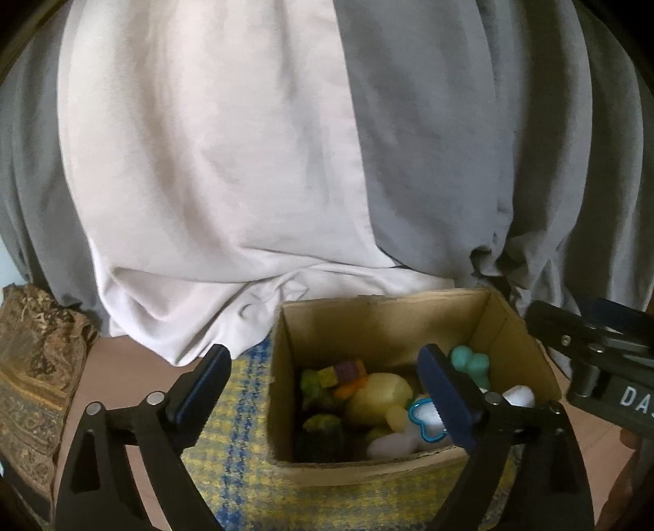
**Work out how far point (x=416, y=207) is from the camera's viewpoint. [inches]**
12.8 inches from the camera.

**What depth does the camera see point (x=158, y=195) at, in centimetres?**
I'd say 21.3 centimetres.

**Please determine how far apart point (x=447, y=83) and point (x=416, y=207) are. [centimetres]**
~17.7 centimetres

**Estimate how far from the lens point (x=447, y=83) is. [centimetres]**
I'd estimate 18.7 centimetres.

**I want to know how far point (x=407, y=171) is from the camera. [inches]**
Around 11.6 inches.

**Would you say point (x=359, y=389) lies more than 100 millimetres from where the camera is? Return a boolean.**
true

